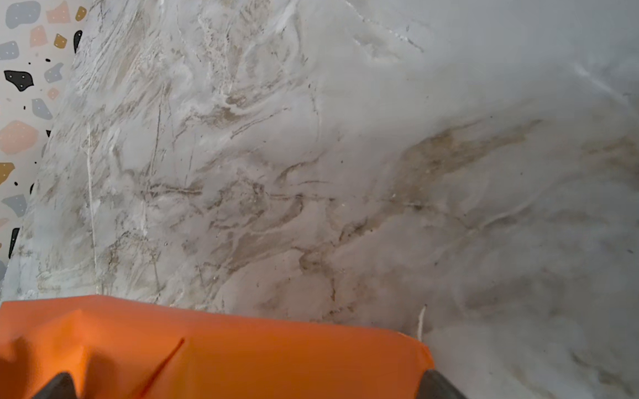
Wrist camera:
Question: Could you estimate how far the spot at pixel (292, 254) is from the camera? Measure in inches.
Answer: 8.6 inches

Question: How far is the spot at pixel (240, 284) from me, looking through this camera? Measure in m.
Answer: 0.237 metres

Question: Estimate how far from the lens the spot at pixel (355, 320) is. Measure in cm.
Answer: 19.2 centimetres

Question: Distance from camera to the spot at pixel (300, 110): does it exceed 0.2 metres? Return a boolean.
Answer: true

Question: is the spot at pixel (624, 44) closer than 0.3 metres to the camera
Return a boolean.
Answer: true

